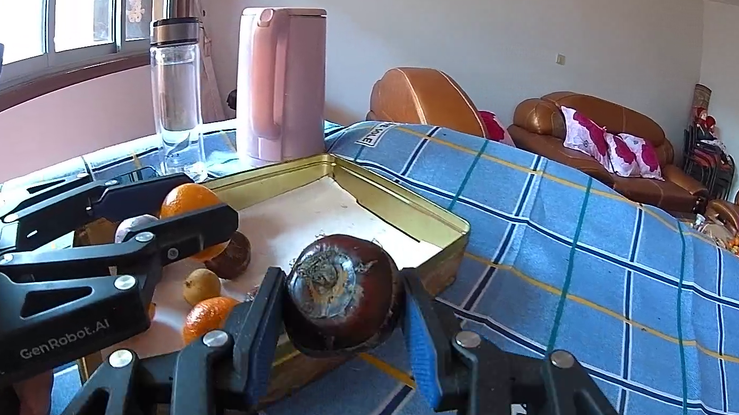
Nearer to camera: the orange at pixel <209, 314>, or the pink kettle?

the orange

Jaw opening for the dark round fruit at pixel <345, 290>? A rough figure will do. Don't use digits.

four centimetres

